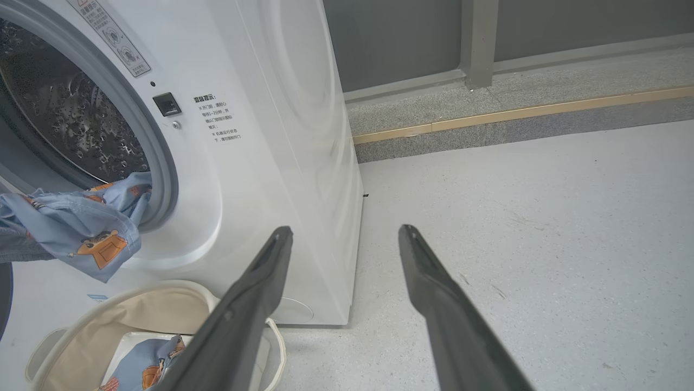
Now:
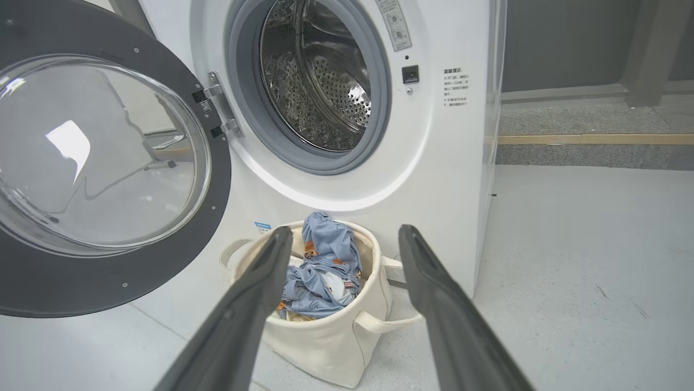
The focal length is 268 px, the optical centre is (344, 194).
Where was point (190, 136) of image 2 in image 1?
out of view
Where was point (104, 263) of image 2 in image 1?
out of view
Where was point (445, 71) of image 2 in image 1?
[197, 100]
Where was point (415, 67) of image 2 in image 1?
[168, 95]
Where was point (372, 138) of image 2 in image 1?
[164, 186]
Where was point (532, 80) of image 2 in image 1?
[386, 74]
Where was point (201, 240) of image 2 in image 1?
out of view
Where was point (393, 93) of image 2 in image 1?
[161, 129]
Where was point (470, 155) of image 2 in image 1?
[273, 191]
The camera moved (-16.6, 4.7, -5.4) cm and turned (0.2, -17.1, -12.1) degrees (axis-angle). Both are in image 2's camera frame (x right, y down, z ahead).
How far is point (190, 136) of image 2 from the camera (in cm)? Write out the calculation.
In image 1: out of view, so can't triangulate
Estimated depth ~ 49.6 cm
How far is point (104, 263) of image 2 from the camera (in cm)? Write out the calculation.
In image 1: out of view, so can't triangulate
Estimated depth ~ 40.5 cm
